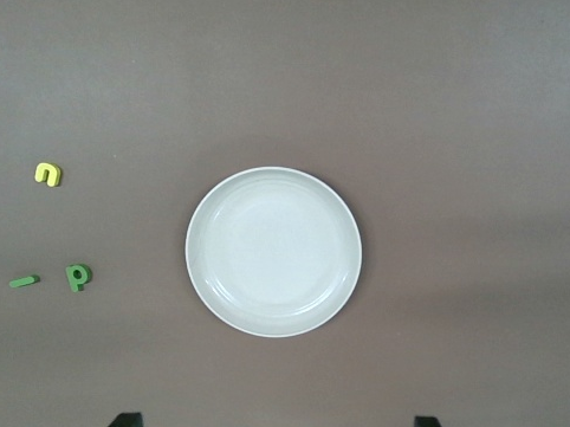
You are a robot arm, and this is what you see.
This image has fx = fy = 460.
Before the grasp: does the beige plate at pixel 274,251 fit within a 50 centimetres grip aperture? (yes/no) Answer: Yes.
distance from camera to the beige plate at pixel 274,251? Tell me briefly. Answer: Approximately 53.3 centimetres.
